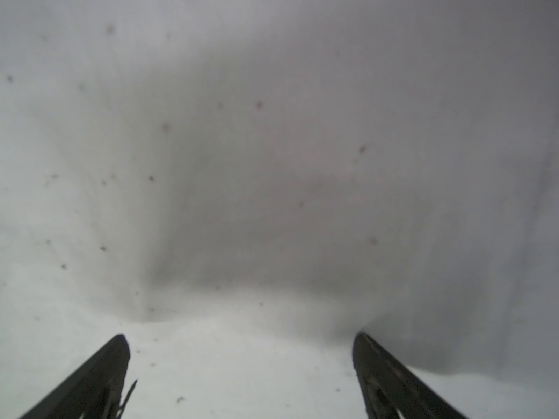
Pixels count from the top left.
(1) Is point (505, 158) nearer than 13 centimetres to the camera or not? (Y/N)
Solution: Y
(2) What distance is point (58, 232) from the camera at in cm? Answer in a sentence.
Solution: The depth at point (58, 232) is 8.4 centimetres.
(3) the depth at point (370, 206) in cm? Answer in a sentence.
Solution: The distance from the camera to point (370, 206) comes out to 7.8 centimetres.
